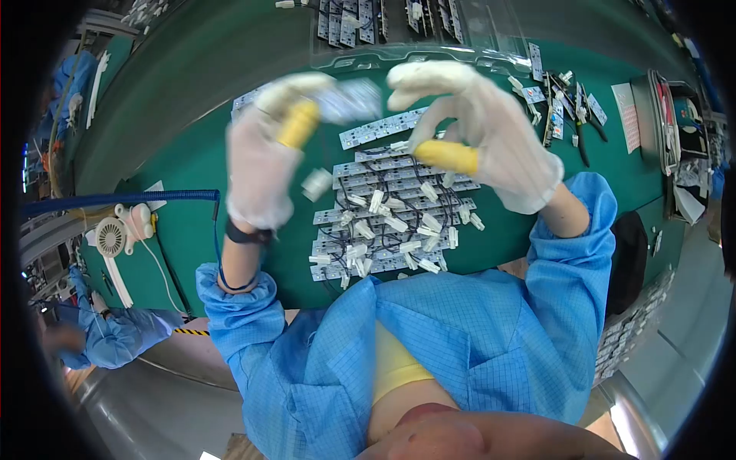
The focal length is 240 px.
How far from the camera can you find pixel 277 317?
0.29 m

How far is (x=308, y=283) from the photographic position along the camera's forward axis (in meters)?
0.39

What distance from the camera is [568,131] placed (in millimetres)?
272

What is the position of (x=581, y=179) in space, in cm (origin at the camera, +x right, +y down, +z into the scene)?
(31.7, -6.9, 26.5)

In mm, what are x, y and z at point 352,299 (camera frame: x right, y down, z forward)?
(-30, 84, 251)

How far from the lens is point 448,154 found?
148mm

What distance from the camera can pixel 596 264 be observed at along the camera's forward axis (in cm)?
21.4

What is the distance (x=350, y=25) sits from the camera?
0.766ft

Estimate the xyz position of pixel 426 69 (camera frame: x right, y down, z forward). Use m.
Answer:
(0.029, -0.096, 0.123)

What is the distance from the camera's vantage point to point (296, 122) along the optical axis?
0.501ft

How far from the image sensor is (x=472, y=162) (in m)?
0.15

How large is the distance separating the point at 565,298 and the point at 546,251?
7.8cm

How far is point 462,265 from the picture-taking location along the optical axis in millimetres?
340
